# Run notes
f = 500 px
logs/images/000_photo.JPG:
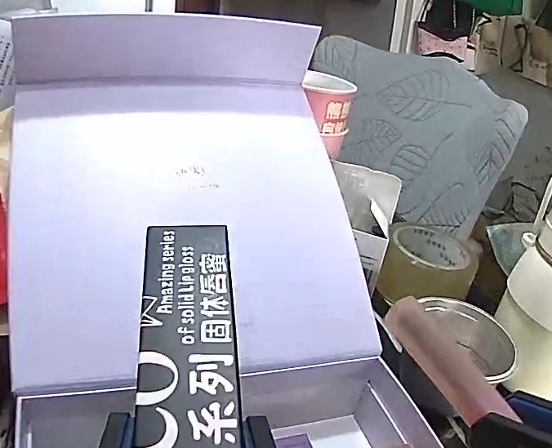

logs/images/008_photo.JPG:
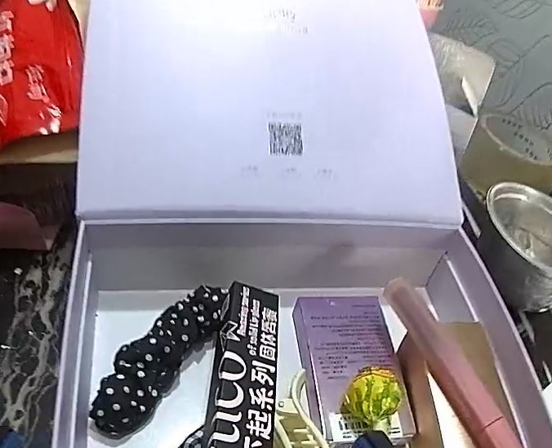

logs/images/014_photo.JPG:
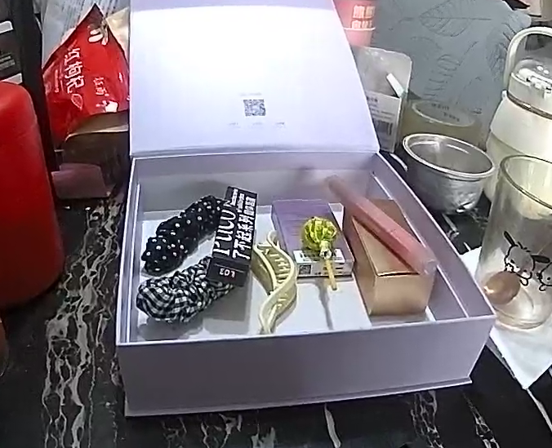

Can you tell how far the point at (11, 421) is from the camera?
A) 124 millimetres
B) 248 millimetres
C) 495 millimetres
B
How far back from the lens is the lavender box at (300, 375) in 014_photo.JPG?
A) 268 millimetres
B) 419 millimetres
A
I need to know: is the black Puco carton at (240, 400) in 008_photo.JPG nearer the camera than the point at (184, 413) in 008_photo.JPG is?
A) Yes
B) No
A
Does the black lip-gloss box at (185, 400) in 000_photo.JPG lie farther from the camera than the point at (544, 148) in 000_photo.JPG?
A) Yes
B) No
B
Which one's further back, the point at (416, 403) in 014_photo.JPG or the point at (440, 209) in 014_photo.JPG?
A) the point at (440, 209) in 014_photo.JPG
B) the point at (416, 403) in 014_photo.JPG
A
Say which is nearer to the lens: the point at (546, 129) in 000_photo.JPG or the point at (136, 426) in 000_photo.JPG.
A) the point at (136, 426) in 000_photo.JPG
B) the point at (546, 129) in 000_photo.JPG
A
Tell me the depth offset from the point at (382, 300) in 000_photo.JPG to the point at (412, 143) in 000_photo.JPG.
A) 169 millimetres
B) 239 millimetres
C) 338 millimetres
B
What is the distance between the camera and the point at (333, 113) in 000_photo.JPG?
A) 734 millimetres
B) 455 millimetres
B
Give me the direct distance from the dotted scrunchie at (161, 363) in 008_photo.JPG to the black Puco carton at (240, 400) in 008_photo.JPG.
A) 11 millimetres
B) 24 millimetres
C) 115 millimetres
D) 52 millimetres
D
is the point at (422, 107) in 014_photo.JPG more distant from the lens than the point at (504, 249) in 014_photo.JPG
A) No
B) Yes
B
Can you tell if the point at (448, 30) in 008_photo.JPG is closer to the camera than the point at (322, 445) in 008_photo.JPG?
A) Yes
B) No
B
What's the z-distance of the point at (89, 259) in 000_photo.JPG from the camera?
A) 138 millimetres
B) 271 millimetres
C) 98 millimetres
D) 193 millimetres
B
